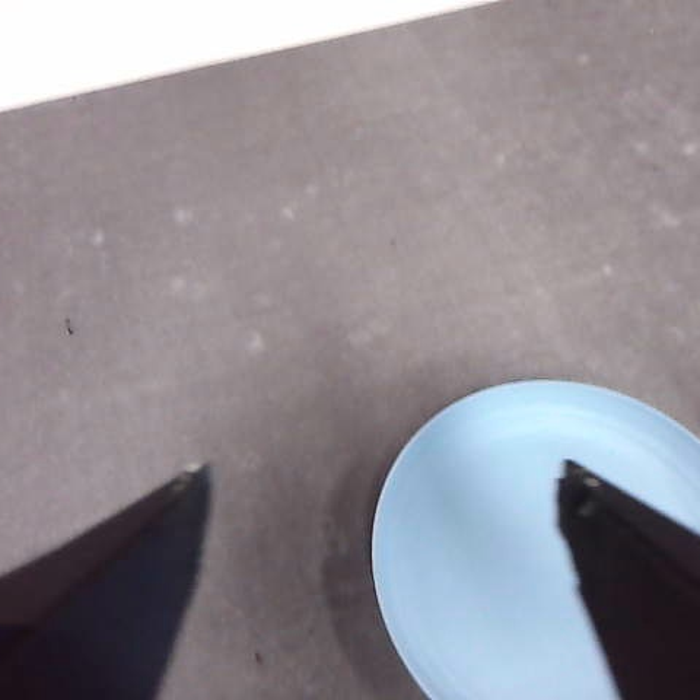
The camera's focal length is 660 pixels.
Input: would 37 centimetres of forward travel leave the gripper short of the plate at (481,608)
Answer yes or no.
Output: no
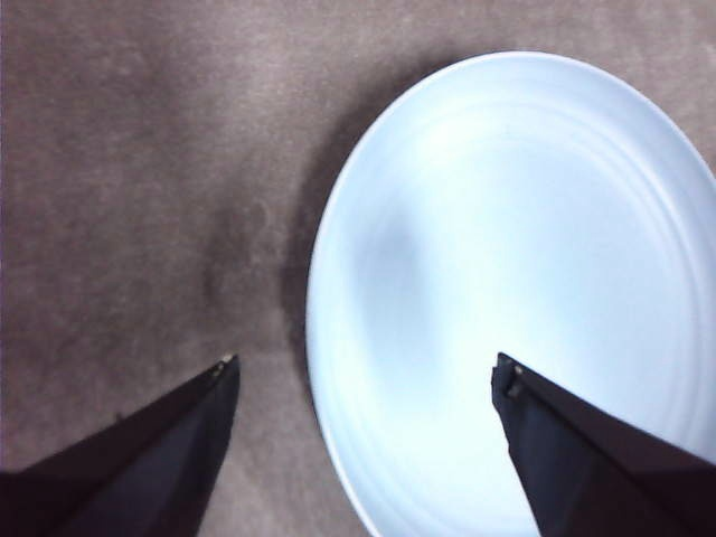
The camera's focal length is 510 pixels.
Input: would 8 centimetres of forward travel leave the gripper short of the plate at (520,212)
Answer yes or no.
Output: yes
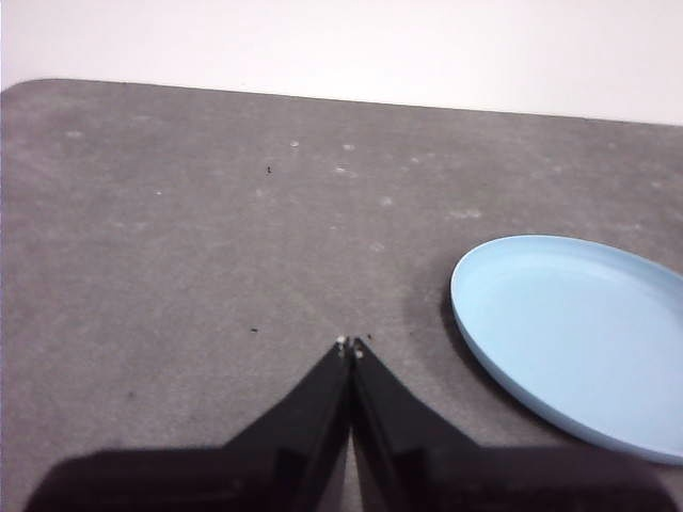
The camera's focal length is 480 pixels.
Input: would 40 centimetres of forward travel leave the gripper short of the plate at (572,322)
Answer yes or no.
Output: no
